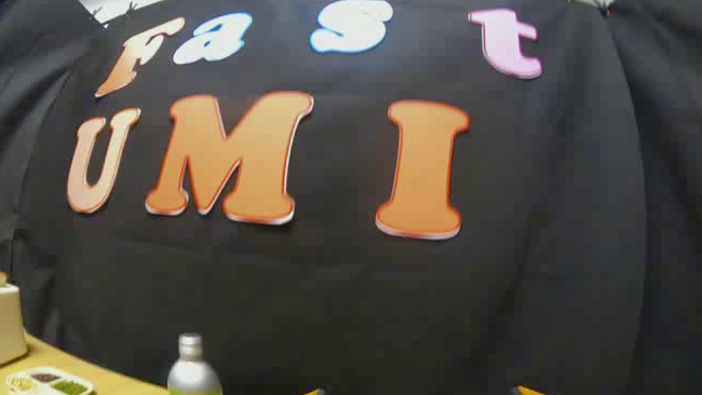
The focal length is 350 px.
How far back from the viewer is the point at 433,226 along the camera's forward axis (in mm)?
618

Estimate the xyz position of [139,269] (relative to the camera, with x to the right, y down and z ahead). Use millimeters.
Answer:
(-465, 150, 654)

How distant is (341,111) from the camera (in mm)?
700

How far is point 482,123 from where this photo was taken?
668 mm

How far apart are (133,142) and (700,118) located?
1.333 metres

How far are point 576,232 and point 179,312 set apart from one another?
0.795 metres

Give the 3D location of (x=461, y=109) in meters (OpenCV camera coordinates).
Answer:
(0.215, -0.212, 0.680)

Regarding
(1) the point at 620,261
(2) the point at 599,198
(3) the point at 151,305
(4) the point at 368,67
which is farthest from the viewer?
(4) the point at 368,67

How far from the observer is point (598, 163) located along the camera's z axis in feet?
1.894

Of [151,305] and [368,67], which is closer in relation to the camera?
[151,305]

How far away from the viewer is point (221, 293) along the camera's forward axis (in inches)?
24.34

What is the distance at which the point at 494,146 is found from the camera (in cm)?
65.3

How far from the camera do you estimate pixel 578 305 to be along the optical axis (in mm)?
519

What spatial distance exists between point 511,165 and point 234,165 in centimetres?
54.3

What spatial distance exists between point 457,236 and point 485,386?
0.332m

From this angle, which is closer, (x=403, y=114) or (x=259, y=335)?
(x=259, y=335)

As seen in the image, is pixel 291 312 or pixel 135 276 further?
pixel 135 276

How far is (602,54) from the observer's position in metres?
0.643

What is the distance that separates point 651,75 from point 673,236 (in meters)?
0.471

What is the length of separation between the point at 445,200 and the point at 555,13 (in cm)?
73.2

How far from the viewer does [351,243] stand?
0.622 m

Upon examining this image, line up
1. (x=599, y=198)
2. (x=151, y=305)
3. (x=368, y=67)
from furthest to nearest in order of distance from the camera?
1. (x=368, y=67)
2. (x=151, y=305)
3. (x=599, y=198)

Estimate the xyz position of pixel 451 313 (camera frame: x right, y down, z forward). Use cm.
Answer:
(17.4, 23.2, 57.0)
